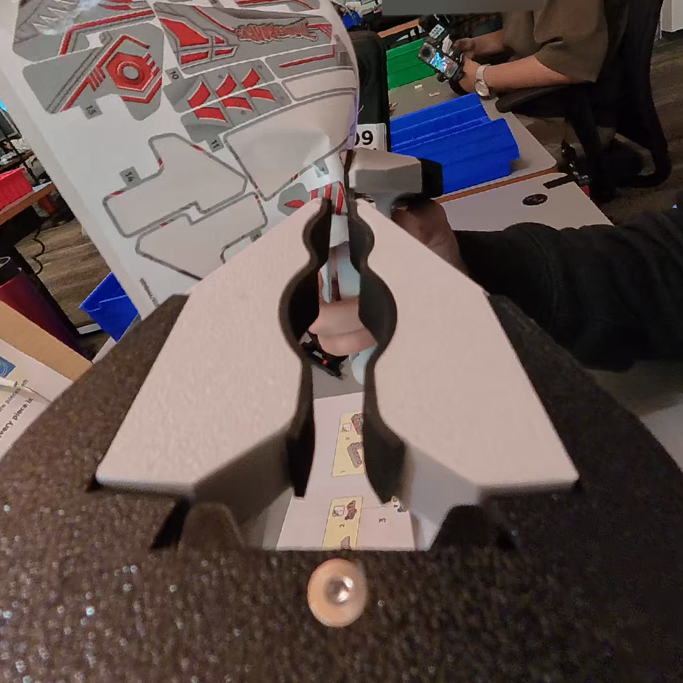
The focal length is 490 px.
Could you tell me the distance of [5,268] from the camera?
21.68 inches

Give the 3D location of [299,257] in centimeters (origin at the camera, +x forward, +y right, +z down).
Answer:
(10.6, -0.9, -2.0)

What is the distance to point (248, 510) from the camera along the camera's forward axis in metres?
0.076

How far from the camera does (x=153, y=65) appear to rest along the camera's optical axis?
12.5 centimetres

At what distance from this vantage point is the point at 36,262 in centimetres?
371.1

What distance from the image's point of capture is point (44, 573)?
0.061 m

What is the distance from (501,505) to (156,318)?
0.214 ft

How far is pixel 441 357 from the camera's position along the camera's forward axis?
0.278 ft

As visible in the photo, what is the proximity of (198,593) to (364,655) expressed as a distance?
0.018 metres

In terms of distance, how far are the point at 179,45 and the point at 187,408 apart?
4.33 inches

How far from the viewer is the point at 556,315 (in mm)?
350

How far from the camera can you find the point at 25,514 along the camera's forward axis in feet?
0.214

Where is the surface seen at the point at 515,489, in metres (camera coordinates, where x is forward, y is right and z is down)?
(0.068, 0.023, 0.018)

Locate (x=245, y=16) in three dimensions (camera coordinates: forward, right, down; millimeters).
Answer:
(137, -30, -102)

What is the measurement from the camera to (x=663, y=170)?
1.175 meters

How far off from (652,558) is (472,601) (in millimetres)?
24
